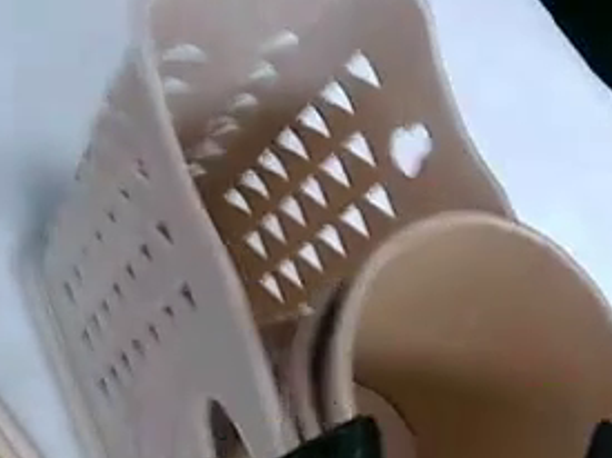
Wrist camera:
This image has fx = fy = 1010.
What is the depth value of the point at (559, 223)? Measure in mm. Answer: 434
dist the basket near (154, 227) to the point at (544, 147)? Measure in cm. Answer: 25.5
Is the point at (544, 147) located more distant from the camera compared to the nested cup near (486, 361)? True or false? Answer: True.
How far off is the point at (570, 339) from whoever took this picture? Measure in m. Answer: 0.225
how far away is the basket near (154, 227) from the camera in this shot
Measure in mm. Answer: 234
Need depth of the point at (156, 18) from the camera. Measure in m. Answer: 0.235
